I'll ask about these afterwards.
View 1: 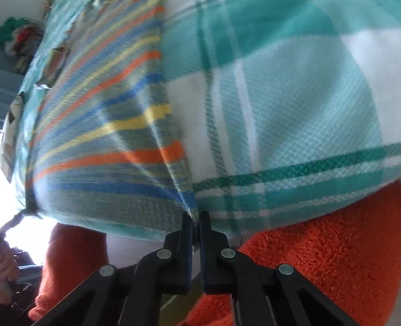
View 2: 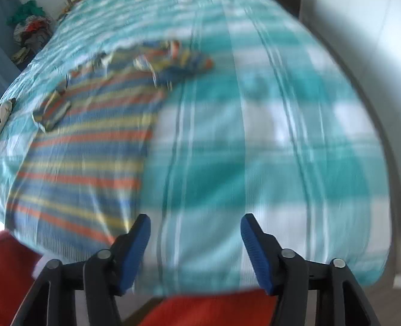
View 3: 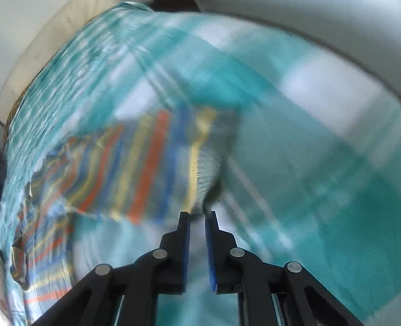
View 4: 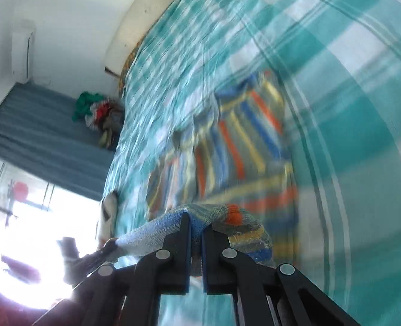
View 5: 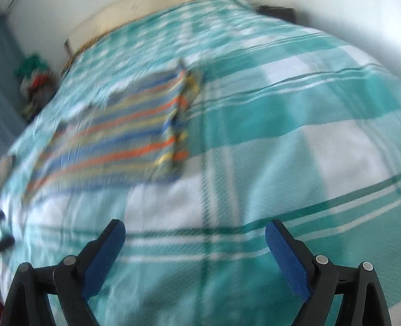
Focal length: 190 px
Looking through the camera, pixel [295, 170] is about 0.133 metres away.
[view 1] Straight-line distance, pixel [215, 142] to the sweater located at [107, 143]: 0.101 metres.
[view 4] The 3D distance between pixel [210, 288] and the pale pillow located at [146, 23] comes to 1.803 metres.
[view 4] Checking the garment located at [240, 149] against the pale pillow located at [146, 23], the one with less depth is the garment.
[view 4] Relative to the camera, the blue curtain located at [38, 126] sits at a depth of 1.779 metres.
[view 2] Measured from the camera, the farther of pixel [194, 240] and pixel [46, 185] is pixel [46, 185].
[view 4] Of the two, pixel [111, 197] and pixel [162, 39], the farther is pixel [162, 39].
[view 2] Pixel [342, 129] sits 0.225 metres from the camera.
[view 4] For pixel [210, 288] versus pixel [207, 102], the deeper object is pixel [207, 102].
